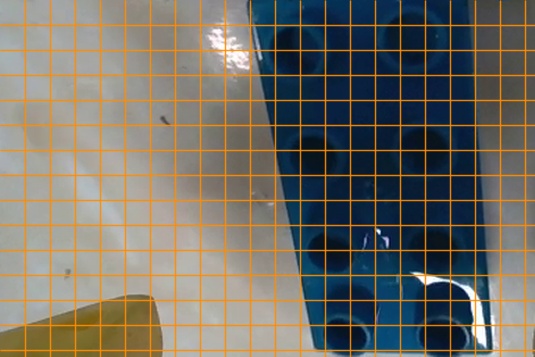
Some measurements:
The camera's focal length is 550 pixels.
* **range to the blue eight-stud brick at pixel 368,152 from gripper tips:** 32 mm
